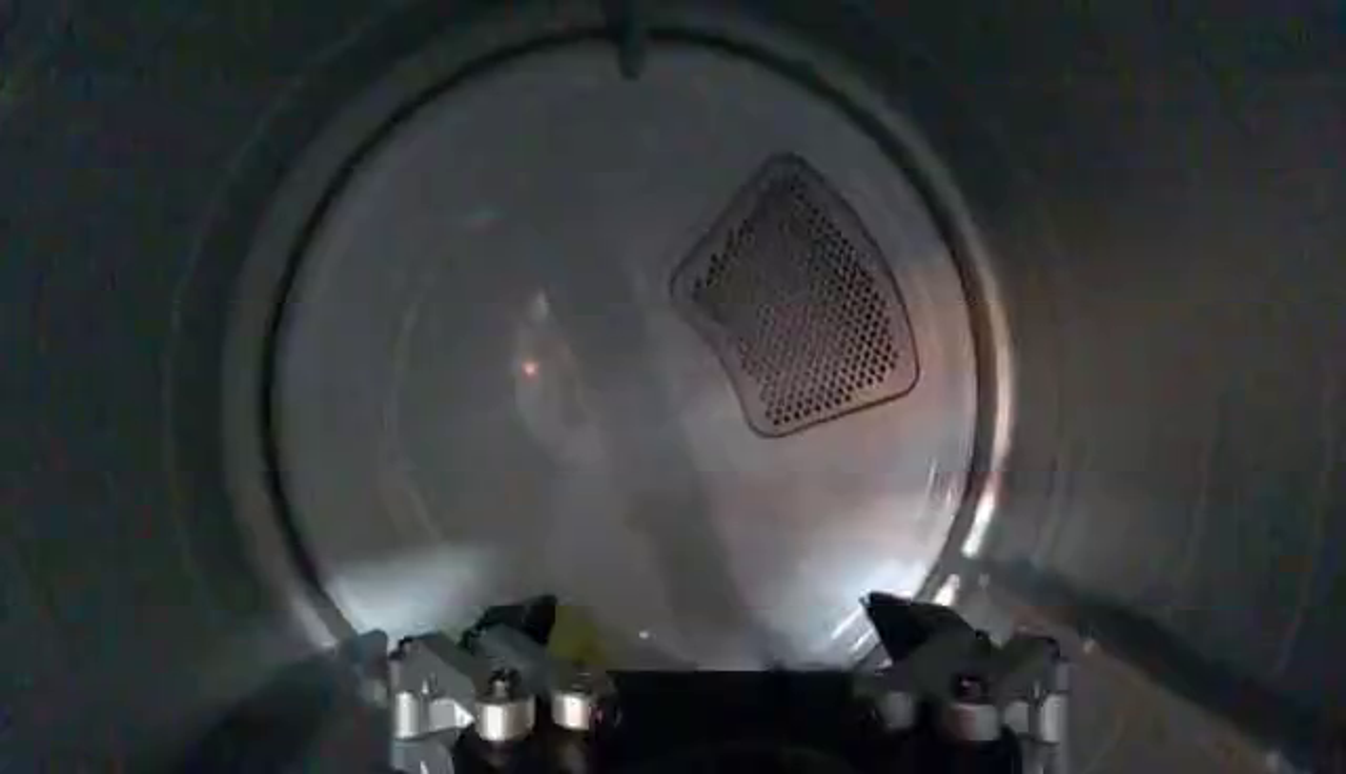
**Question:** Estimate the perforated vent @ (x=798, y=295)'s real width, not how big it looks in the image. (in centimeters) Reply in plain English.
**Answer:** The width across the perforated vent @ (x=798, y=295) works out to 17.3 centimeters.

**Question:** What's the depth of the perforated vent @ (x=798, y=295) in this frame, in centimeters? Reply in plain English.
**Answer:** The perforated vent @ (x=798, y=295) sits 62.8 centimeters from the camera.

